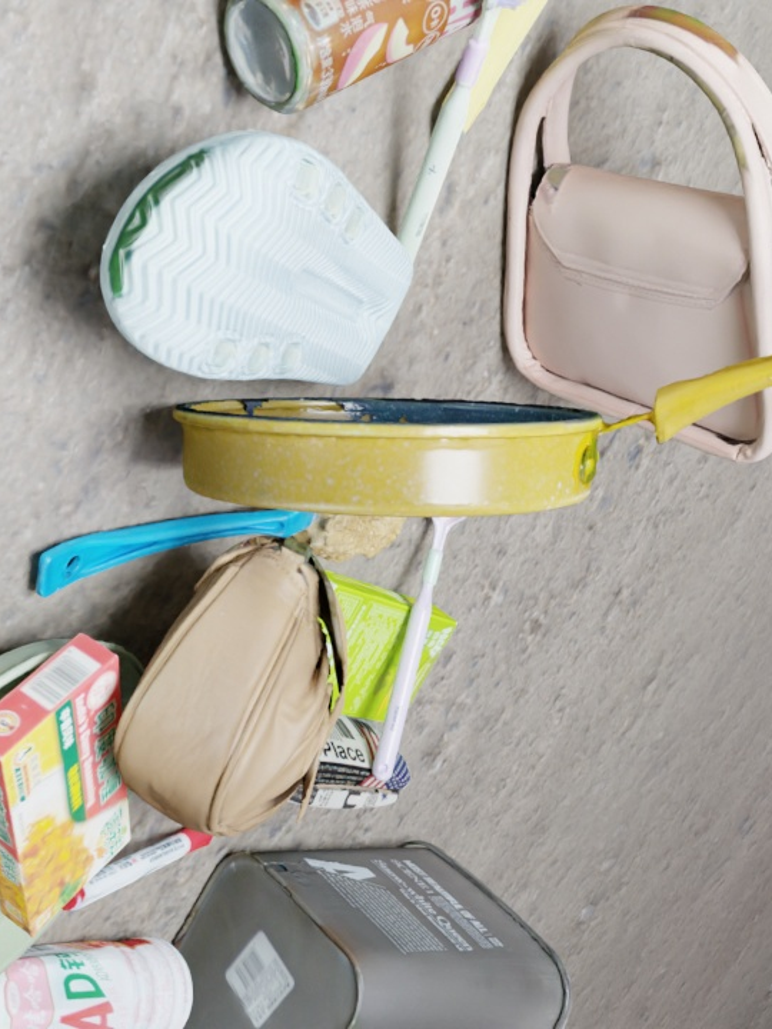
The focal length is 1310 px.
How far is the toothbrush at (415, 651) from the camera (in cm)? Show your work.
Edges: (446, 517), (375, 786)
Physical size across the view ~ 17.8 cm
Size in the image = sqrt((446 - 375)**2 + (786 - 517)**2) = 278 px
Depth = focal length * physical size / size in the image = 1310 * 17.8 / 278 = 83.9 cm
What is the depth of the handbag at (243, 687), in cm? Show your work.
Edges: (311, 554), (167, 818)
Physical size across the view ~ 15.8 cm
Size in the image = sqrt((311 - 167)**2 + (818 - 554)**2) = 301 px
Depth = focal length * physical size / size in the image = 1310 * 15.8 / 301 = 68.8 cm
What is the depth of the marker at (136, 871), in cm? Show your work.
Edges: (64, 906), (207, 834)
Physical size across the view ~ 9.6 cm
Size in the image = sqrt((207 - 64)**2 + (906 - 834)**2) = 160 px
Depth = focal length * physical size / size in the image = 1310 * 9.6 / 160 = 78.6 cm
